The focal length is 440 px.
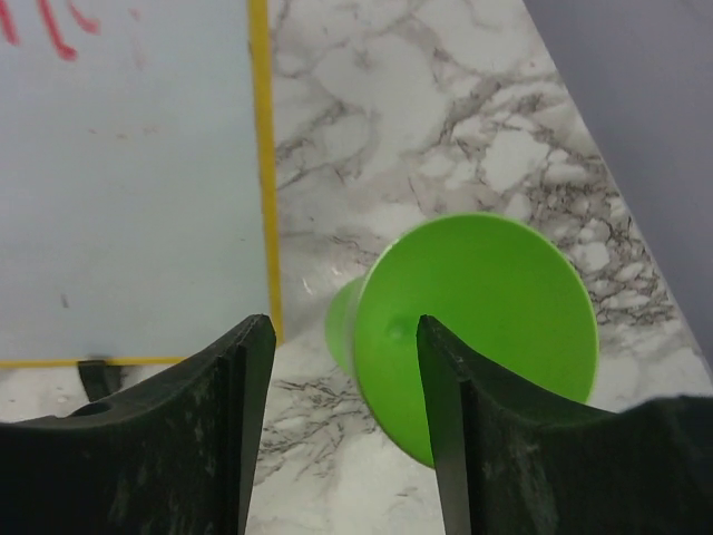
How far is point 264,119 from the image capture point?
0.153 meters

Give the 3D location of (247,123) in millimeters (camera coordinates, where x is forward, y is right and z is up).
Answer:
(153, -39, 52)

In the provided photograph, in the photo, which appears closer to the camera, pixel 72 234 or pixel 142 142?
pixel 142 142

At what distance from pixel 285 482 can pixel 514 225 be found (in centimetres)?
22.8

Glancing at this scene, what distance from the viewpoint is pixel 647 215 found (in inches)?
13.67

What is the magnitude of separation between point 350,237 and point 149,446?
245mm

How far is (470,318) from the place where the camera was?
6.66 inches

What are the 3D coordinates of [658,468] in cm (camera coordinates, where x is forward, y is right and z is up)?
(3.3, 2.3, -1.5)

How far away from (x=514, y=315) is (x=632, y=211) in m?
0.263

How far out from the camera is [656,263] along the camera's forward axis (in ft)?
1.149

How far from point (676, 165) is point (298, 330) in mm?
301

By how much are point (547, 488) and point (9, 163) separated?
0.631ft

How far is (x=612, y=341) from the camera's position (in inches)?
12.83

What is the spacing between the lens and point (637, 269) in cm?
33.6

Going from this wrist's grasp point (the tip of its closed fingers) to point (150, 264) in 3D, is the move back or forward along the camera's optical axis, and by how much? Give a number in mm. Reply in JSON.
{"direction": "forward", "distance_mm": 48}

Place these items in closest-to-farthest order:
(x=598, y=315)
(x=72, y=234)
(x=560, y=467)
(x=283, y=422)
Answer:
(x=560, y=467) → (x=72, y=234) → (x=283, y=422) → (x=598, y=315)

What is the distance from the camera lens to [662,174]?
0.328 metres

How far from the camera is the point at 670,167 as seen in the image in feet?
1.058

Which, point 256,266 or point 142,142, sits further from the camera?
point 256,266

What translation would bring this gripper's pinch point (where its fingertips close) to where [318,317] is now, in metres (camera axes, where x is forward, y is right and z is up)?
(0.146, -0.022, -0.012)

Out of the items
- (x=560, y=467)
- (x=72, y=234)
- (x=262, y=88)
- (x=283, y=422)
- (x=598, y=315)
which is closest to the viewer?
(x=560, y=467)

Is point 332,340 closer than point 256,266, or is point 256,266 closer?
point 256,266

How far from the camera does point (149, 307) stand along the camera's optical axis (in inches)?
8.58

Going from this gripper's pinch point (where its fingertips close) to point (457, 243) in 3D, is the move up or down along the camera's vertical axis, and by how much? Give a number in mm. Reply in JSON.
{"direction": "up", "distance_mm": 29}

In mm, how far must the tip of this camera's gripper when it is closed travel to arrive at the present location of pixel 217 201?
75

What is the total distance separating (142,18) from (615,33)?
33.8 centimetres

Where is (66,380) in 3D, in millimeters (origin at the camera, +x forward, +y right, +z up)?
(267, -182, -68)
